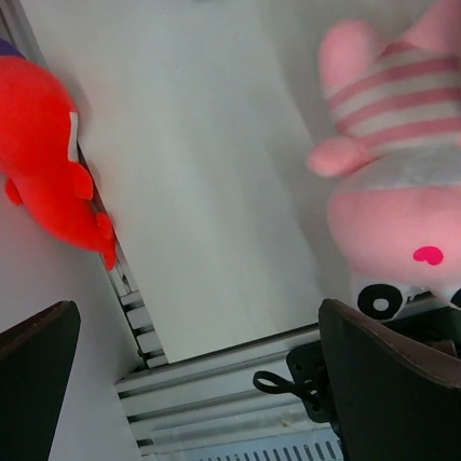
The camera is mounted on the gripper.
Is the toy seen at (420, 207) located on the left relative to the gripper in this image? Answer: no
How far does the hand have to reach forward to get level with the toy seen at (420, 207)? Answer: 10.1 centimeters
